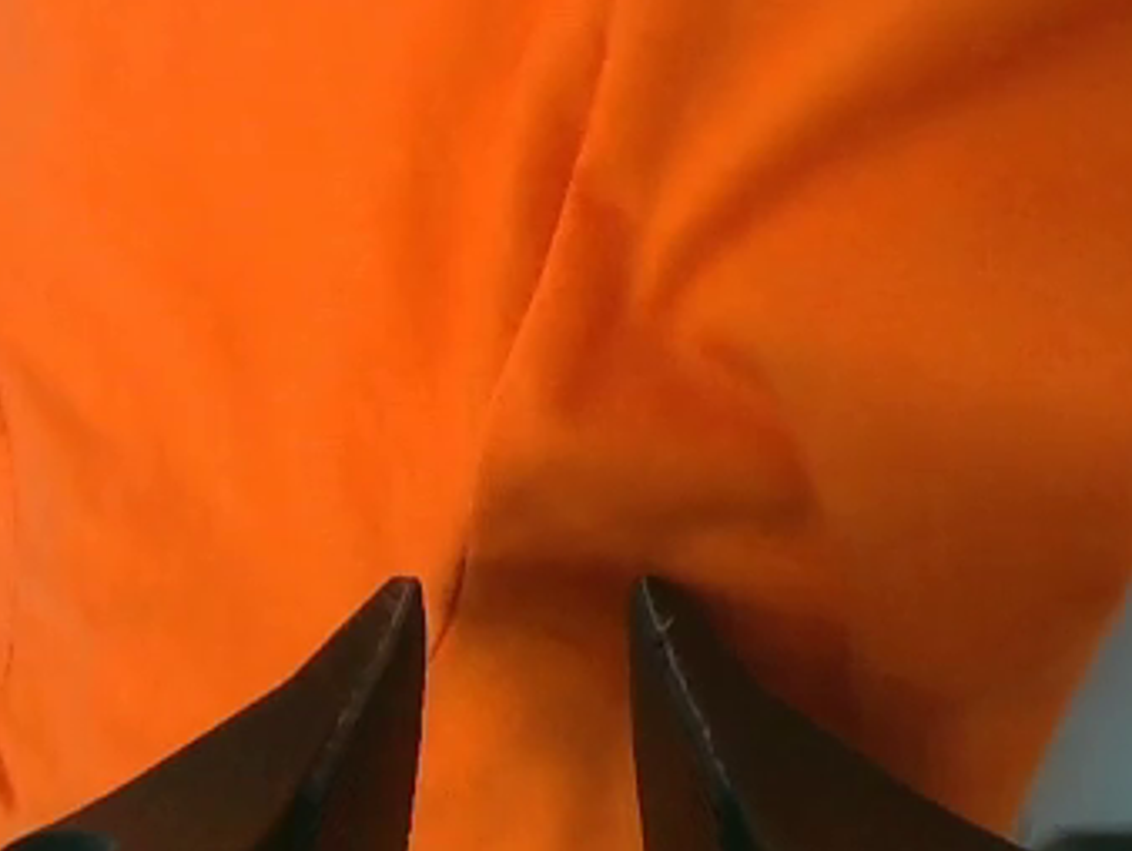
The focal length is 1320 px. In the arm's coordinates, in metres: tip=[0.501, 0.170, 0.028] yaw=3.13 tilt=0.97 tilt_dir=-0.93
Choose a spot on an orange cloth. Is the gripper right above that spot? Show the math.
Orange cloth: pixel (540, 112)
Going straight down, the gripper lands at: (545, 599)
Error right in the picture ≈ -0.006 m
Error up in the picture ≈ 0.055 m
Picture right, in the arm's axes = (cos(yaw), sin(yaw)) = (cos(3.13), sin(3.13)) = (-1.000, 0.012)
Picture up, in the arm's axes = (-sin(yaw), cos(yaw)) = (-0.012, -1.000)
Move = error right × picture right + error up × picture up = -0.006 × (-1.000, 0.012) + 0.055 × (-0.012, -1.000) = (0.005, -0.055) m
Goal = tip + move = (0.501, 0.170) + (0.005, -0.055) = (0.506, 0.115) m
Distance to move = √(0.005² + (-0.055)²) = 0.055 m
Lined up (within 0.02 m)? 0.055 ≥ 0.02, so no
